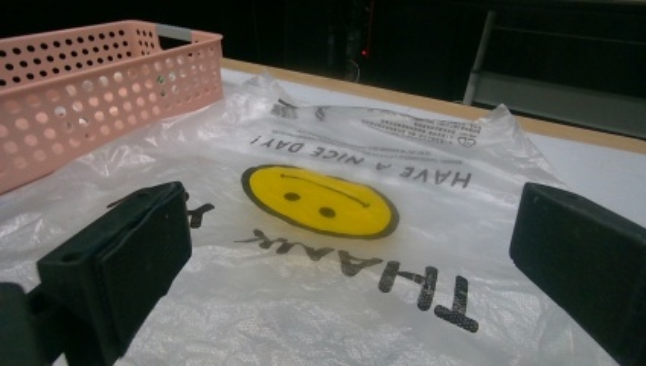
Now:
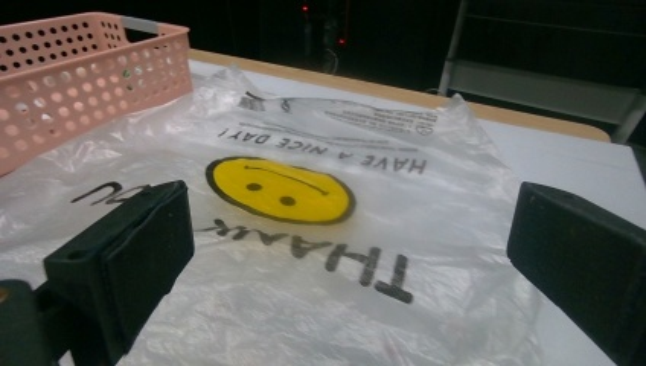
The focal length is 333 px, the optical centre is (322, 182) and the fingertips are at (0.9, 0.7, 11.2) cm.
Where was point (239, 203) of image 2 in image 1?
[279, 213]
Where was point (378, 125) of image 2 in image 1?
[418, 136]
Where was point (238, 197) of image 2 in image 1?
[276, 207]
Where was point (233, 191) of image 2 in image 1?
[271, 200]
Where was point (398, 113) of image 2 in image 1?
[439, 123]
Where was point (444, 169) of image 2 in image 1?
[491, 183]
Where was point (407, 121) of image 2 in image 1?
[449, 131]
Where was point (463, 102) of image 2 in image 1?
[509, 113]
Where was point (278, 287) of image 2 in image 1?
[326, 307]
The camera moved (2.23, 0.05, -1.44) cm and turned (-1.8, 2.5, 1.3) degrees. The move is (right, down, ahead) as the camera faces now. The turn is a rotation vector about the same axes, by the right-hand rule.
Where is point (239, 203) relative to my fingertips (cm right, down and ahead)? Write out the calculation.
Match in image 1: (279, 213)
Lens distortion: small
Corrected for the turn = (279, 213) rotated by (1.8, -2.5, -1.3) degrees = (265, 204)
Parallax in x = 265 - 239 = 26 px
Pixels from centre = 265 - 322 = -57 px
Depth = (focal length * move right - pixels from centre * move ahead) / parallax = (333 * 2.23 - (-57) * (-1.44)) / 26 = (742.59 - 82.08) / 26 = 660.51 / 26 = 25.4 cm
Right of the camera = (x - centre x) * depth / focal length = (239 - 322) * 25.4 / 333 = -6.3 cm
Down from the camera = (y - centre y) * depth / focal length = (203 - 182) * 25.4 / 333 = 1.6 cm
From the fingertips = (right, down, depth) - fingertips = (-6.3, 1.6, 25.4) - (0.9, 0.7, 11.2) = (-7.2, 0.9, 14.2) cm
If I closed now, would that point be between the fingertips? no
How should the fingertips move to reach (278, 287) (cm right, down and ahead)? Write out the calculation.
Match in image 1: (326, 307)
Lens distortion: small
Corrected for the turn = (326, 307) rotated by (1.8, -2.5, -1.3) degrees = (314, 295)
Parallax in x = 314 - 278 = 36 px
Pixels from centre = 314 - 322 = -8 px
Depth = (focal length * move right - pixels from centre * move ahead) / parallax = (333 * 2.23 - (-8) * (-1.44)) / 36 = (742.59 - 11.52) / 36 = 731.07 / 36 = 20.3 cm
Right of the camera = (x - centre x) * depth / focal length = (278 - 322) * 20.3 / 333 = -2.7 cm
Down from the camera = (y - centre y) * depth / focal length = (287 - 182) * 20.3 / 333 = 6.4 cm
From the fingertips = (right, down, depth) - fingertips = (-2.7, 6.4, 20.3) - (0.9, 0.7, 11.2) = (-3.6, 5.7, 9.1) cm
If I closed now, would that point be between the fingertips? no
